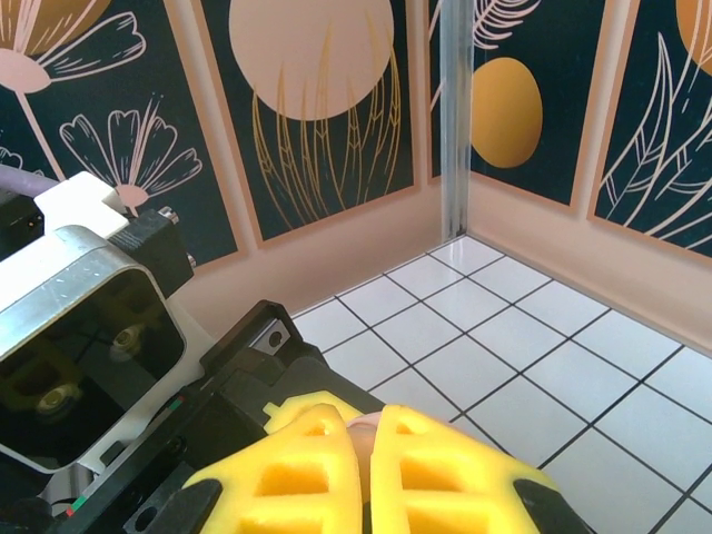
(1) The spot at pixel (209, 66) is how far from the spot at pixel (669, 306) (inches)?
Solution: 27.6 inches
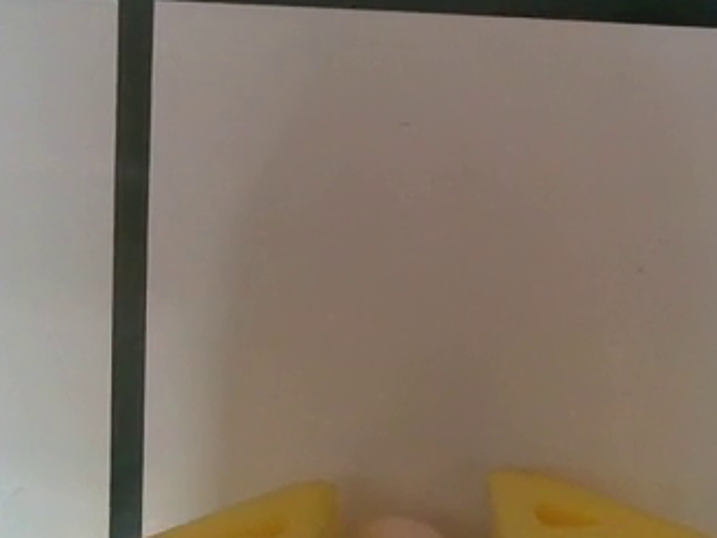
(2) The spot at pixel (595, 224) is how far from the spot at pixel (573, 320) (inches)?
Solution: 0.4 inches
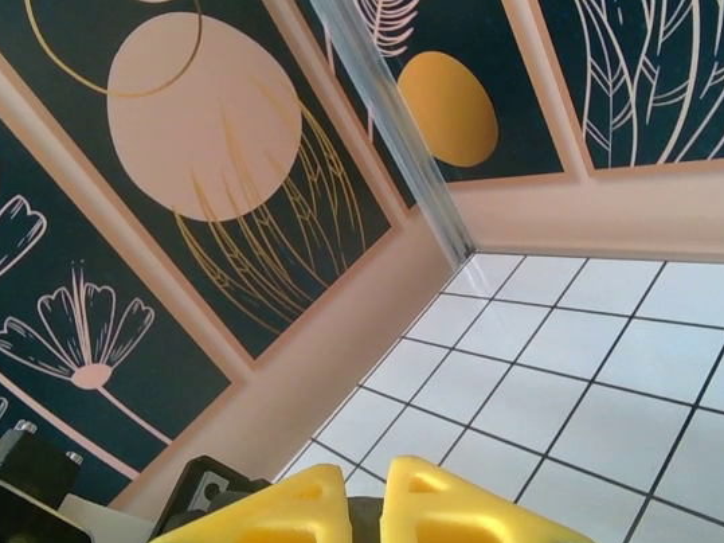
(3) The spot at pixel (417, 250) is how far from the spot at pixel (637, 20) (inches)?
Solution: 18.1 inches
